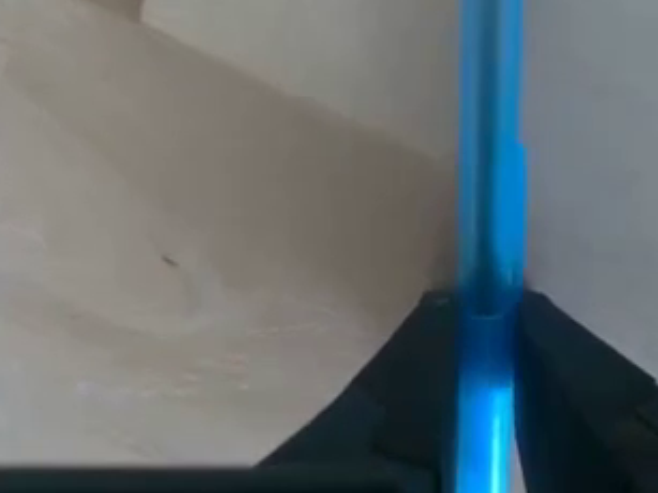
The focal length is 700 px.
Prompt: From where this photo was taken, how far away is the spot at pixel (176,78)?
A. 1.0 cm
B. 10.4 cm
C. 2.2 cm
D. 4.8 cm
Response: B

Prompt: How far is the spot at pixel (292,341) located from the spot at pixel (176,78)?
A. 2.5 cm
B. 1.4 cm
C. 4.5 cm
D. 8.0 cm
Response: C

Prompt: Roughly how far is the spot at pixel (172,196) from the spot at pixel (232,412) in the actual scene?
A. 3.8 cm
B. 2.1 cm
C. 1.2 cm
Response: A

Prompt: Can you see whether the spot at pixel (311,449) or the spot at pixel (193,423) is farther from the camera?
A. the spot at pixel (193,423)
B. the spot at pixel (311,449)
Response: A

